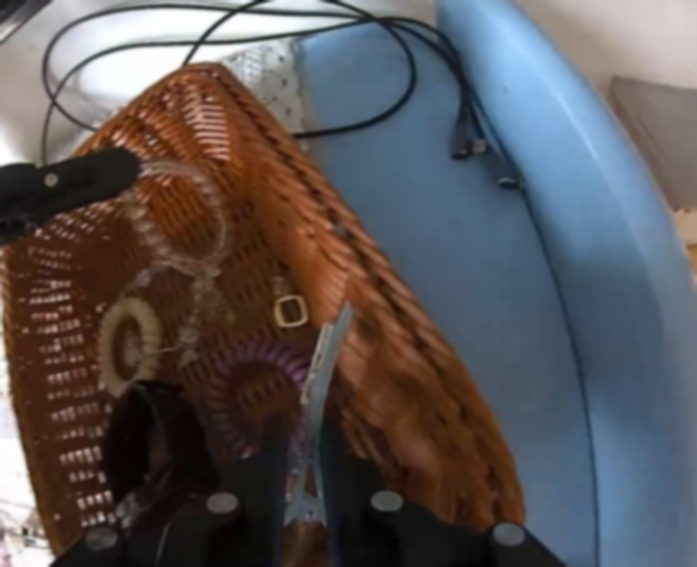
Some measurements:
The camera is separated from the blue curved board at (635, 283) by 11.4 centimeters.
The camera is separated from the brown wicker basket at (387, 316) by 12.5 centimeters.
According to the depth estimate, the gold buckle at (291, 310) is 18.5 centimeters from the camera.
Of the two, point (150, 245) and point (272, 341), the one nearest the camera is point (272, 341).
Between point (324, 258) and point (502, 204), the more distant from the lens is point (502, 204).
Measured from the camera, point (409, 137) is 23.6 centimeters away.
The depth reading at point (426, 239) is 20.8 centimeters.
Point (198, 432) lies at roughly 15.2 centimeters from the camera.
